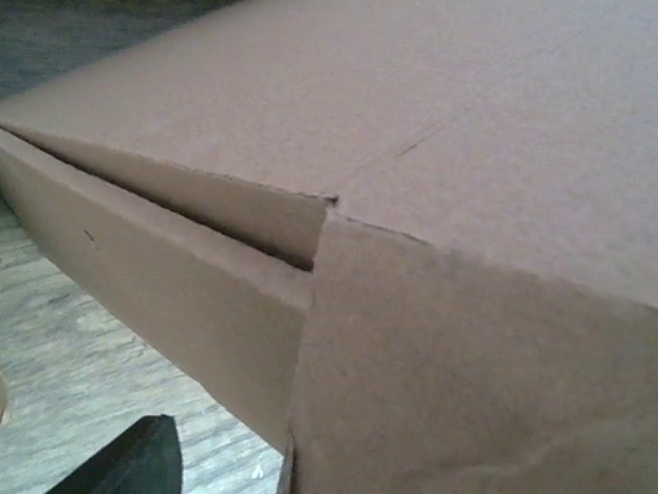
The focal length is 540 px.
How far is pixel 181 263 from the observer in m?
0.094

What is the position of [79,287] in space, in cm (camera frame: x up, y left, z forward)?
(-1.7, 10.3, 21.6)

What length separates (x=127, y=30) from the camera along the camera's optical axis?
0.243 metres

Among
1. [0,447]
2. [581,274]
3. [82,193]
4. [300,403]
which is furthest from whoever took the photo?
[0,447]

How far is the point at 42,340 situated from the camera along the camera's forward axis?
0.677ft

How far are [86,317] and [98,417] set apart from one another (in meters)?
0.041

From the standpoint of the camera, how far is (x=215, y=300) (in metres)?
0.092

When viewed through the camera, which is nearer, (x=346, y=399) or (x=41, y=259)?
(x=346, y=399)

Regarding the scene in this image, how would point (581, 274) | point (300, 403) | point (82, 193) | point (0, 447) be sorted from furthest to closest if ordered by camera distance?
1. point (0, 447)
2. point (82, 193)
3. point (300, 403)
4. point (581, 274)

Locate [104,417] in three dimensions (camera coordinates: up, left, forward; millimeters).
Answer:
(-70, 92, 214)

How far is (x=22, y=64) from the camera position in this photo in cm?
21.7

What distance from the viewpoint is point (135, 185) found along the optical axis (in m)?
0.107

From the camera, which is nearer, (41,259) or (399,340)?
(399,340)

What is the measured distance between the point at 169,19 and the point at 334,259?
0.233m

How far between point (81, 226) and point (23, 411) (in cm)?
10.8

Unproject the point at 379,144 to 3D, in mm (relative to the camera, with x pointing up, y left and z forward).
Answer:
(14, -7, 75)

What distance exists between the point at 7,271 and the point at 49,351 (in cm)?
3.6

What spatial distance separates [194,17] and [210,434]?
199 mm

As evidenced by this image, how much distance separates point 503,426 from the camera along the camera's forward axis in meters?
0.052

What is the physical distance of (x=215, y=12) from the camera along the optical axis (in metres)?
0.253

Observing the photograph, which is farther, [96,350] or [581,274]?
[96,350]

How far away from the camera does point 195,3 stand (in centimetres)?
26.2
